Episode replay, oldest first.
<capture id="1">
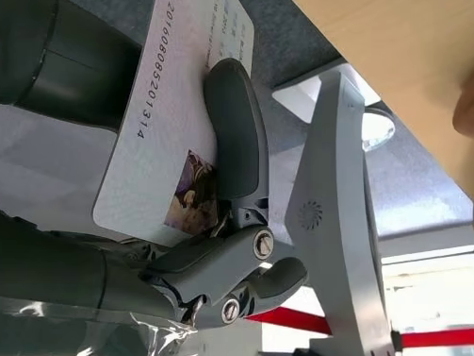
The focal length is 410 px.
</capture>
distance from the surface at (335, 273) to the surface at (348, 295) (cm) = 7
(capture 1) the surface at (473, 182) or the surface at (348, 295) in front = surface at (473, 182)
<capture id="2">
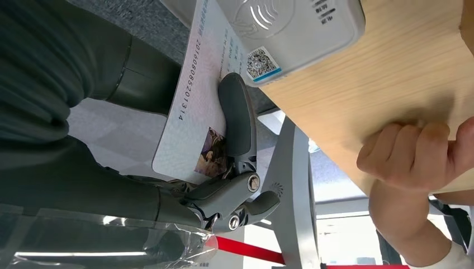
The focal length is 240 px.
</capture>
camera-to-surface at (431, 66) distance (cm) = 20
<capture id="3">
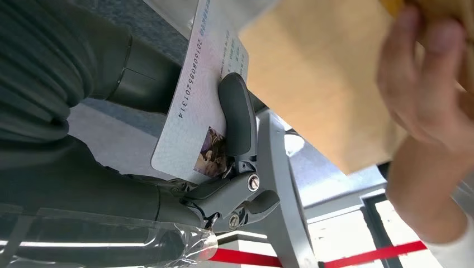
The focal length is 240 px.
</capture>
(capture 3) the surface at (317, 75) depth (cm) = 30
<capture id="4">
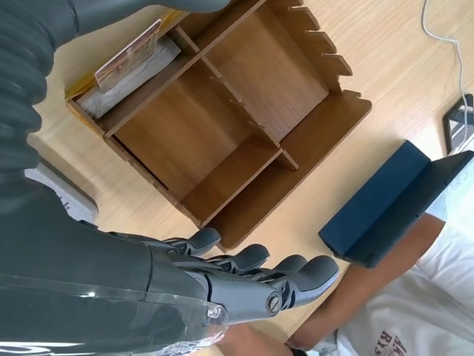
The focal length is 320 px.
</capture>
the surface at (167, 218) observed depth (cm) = 40
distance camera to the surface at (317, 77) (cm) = 34
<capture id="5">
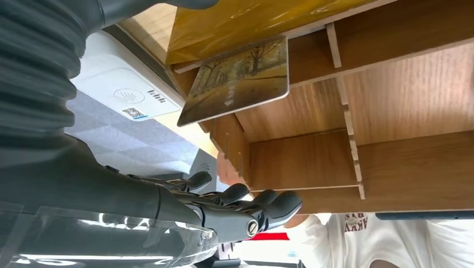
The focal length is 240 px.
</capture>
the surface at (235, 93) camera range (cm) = 11
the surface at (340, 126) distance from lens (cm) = 22
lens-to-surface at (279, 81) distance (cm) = 10
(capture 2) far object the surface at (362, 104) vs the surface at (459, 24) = surface at (362, 104)
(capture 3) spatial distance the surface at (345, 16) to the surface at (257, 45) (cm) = 9
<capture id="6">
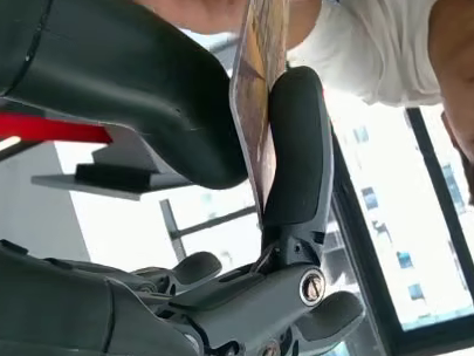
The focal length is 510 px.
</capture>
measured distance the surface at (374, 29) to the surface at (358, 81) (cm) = 8
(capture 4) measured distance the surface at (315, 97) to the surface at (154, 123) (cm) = 17
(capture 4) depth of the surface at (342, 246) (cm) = 54
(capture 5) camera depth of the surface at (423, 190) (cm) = 19
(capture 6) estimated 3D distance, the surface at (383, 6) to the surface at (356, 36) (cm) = 6
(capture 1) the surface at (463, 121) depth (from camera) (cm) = 28
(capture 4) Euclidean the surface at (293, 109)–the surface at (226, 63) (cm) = 8
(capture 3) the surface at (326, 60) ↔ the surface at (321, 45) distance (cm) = 2
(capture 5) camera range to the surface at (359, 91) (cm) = 19
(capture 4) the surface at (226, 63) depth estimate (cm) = 32
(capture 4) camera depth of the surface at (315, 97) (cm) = 34
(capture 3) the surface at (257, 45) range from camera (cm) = 25
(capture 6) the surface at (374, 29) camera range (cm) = 79
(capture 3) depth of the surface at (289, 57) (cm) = 27
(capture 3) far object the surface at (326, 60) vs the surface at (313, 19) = surface at (326, 60)
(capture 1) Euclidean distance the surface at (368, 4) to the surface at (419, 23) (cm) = 4
